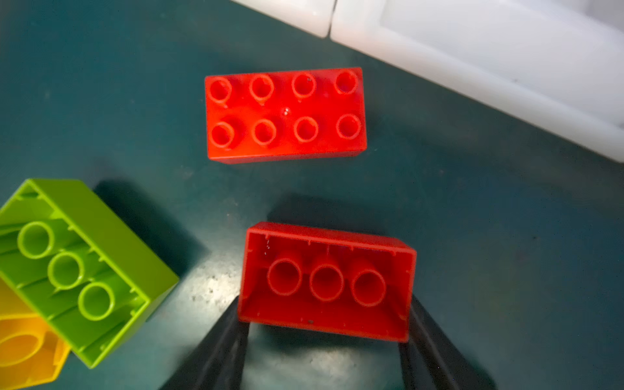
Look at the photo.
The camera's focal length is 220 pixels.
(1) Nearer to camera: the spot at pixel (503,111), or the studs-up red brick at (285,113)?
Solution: the studs-up red brick at (285,113)
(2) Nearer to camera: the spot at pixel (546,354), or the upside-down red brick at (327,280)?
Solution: the upside-down red brick at (327,280)
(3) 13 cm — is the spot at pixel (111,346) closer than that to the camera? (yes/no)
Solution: yes
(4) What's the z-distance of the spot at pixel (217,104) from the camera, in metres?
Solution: 0.086 m
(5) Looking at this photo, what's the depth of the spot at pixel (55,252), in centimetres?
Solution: 8.6 cm
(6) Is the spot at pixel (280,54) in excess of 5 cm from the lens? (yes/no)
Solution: yes
